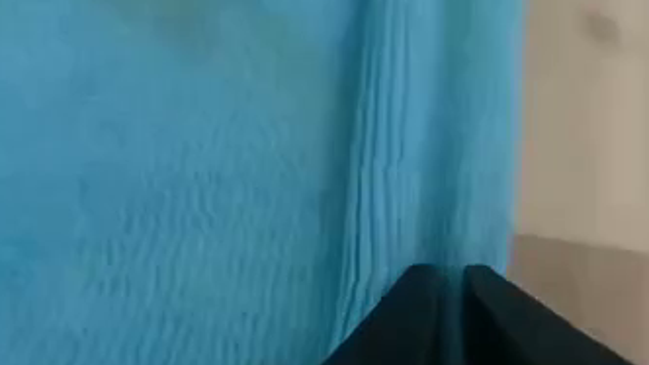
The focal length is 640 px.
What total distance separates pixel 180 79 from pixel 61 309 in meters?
0.04

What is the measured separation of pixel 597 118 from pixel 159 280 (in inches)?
3.42

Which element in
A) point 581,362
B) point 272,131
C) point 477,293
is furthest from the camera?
point 272,131

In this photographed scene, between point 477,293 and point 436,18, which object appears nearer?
point 477,293

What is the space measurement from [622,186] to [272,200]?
2.66 inches

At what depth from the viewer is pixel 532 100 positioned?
0.12m

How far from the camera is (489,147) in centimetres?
11.3

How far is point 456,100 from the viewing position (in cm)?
11.5

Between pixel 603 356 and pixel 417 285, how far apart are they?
0.105 ft

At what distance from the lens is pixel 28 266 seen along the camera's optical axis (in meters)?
0.10

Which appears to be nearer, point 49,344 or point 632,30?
point 49,344

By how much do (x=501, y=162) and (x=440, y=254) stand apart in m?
0.02

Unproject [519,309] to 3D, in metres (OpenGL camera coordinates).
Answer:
(0.027, -0.017, -0.084)

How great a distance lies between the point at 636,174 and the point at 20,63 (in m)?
0.11

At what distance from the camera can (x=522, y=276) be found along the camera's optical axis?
0.370 feet

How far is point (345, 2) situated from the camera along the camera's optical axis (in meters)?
0.12

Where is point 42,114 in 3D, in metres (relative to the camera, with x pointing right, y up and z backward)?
(-0.047, 0.011, -0.110)

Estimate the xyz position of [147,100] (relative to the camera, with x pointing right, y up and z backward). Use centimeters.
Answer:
(-3.0, 1.4, -11.2)

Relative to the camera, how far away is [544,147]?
11.9cm

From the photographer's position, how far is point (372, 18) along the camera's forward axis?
0.12 meters

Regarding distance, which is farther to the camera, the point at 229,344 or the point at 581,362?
the point at 229,344

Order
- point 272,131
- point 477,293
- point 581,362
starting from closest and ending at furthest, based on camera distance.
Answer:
1. point 581,362
2. point 477,293
3. point 272,131

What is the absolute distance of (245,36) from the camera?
117 millimetres
